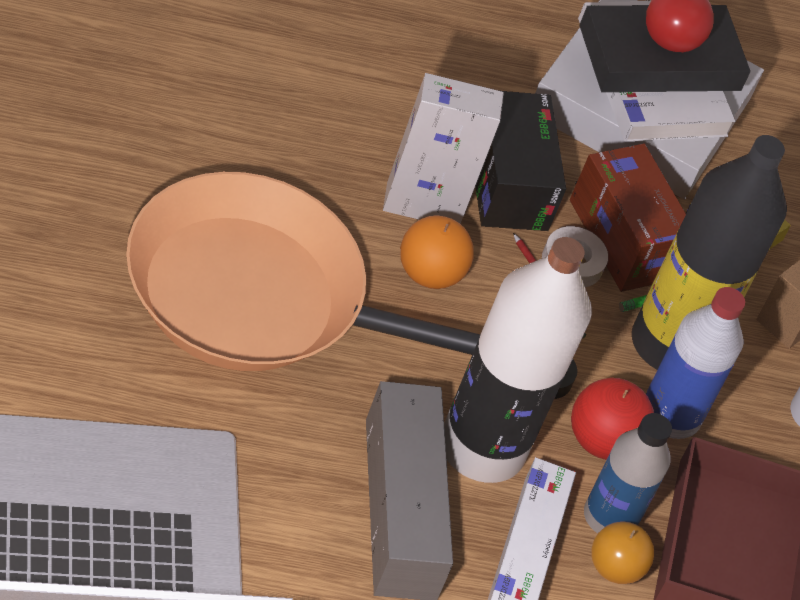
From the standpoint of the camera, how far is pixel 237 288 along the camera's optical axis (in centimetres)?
290.8

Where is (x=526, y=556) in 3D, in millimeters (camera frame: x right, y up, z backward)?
(119, -241, -2745)

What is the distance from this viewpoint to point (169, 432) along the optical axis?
277.3 cm

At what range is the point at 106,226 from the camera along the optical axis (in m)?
2.92

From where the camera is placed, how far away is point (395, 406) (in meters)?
2.78

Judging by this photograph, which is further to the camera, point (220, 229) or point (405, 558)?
point (220, 229)

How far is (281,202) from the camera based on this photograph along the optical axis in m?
2.96

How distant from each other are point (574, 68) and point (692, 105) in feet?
0.44

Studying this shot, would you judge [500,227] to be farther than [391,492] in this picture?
Yes

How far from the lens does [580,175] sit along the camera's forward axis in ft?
10.02

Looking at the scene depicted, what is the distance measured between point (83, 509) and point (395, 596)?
302 millimetres

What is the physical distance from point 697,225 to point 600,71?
0.32 m

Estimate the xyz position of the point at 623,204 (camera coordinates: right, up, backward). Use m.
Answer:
(0.229, 0.098, -2.995)

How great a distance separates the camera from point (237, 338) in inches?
112.98

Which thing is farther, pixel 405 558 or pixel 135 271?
pixel 135 271

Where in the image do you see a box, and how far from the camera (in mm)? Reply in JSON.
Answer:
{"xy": [628, 212], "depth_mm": 2990}

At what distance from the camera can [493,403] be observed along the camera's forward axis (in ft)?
9.00

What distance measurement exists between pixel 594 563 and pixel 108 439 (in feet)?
1.56
